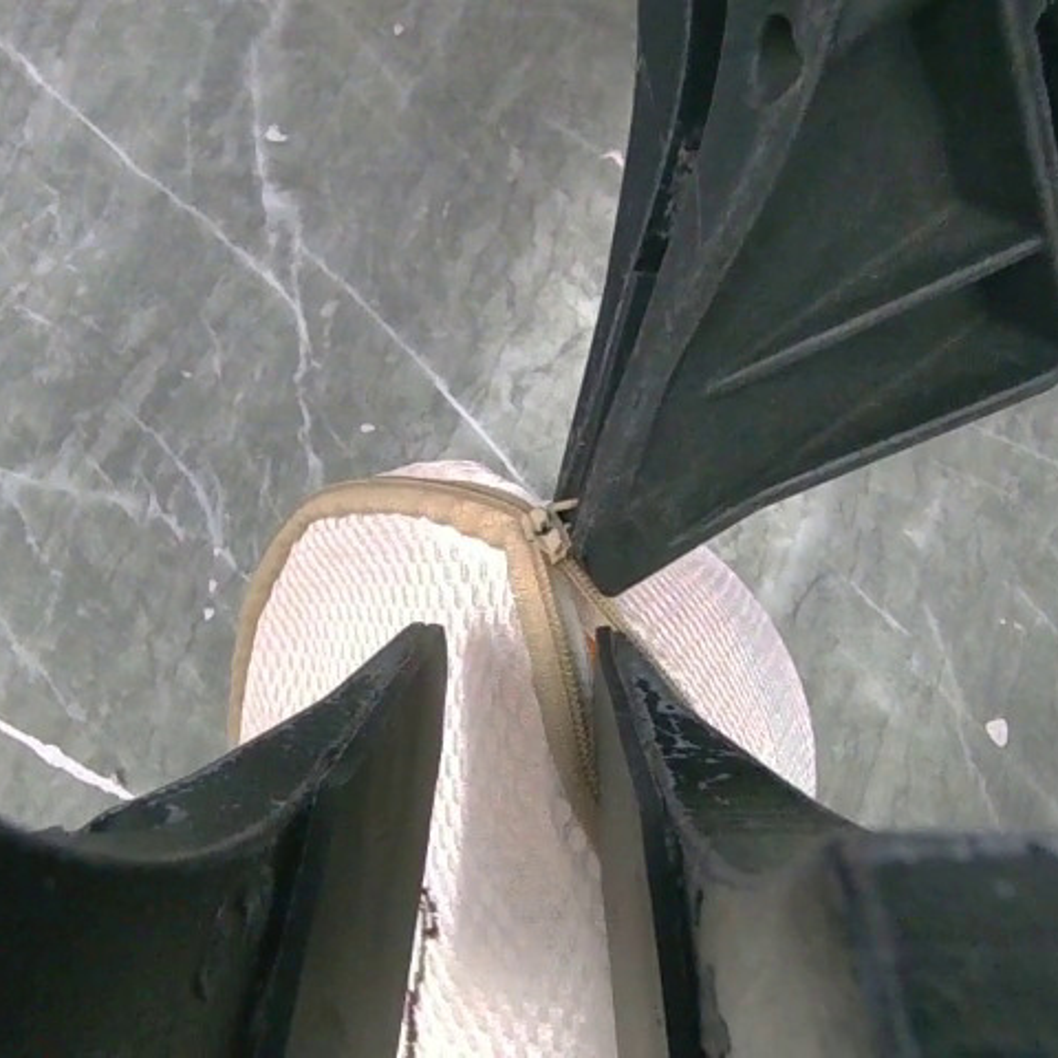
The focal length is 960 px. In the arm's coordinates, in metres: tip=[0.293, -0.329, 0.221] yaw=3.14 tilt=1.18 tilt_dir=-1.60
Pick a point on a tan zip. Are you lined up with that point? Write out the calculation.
Tan zip: pixel (492, 516)
Spot straight below the gripper: (518, 646)
Gap right in the image ≈ -0.005 m
Gap up in the image ≈ 0.021 m
Image right, in the arm's axes = (cos(yaw), sin(yaw)) = (cos(3.14), sin(3.14)) = (-1.000, 0.002)
Image up, in the arm's axes = (-sin(yaw), cos(yaw)) = (-0.002, -1.000)
Move = gap right × image right + gap up × image up = -0.005 × (-1.000, 0.002) + 0.021 × (-0.002, -1.000) = (0.005, -0.021) m
Target = tip + move = (0.293, -0.329) + (0.005, -0.021) = (0.298, -0.350) m
Distance to move = √(0.005² + (-0.021)²) = 0.022 m
Lined up (within 0.02 m)? 0.022 ≥ 0.02, so no
